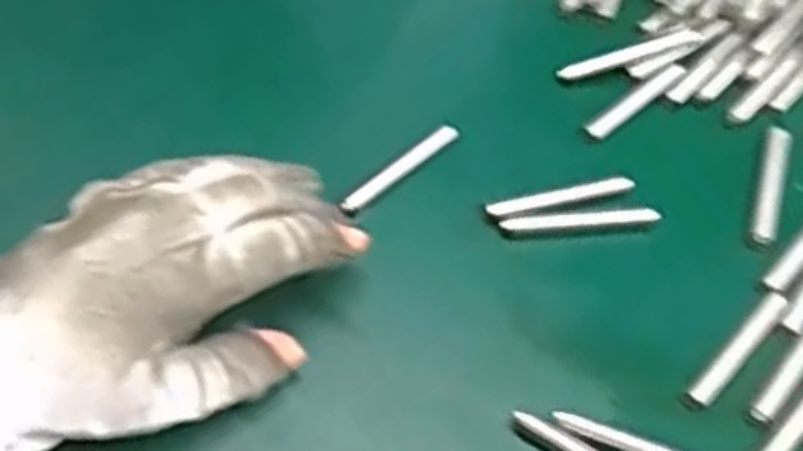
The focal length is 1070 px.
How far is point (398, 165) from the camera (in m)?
0.417
